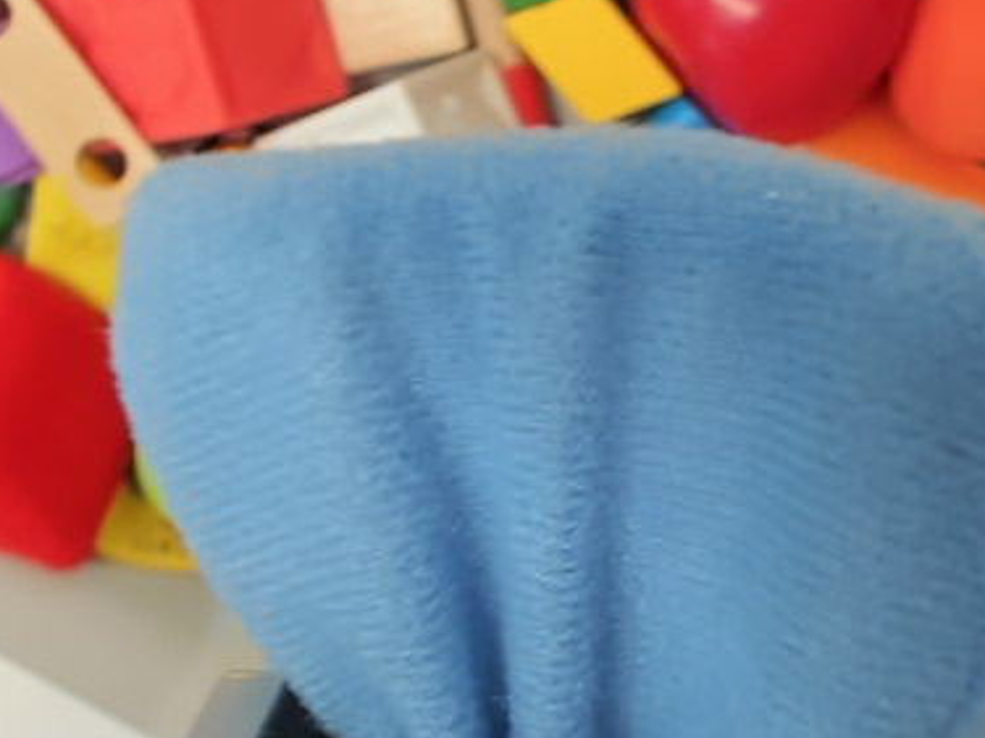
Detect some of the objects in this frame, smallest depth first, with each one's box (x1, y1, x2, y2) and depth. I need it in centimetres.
- yellow block: [26, 173, 118, 310], 40.8 cm
- yellow block: [97, 483, 197, 573], 42.8 cm

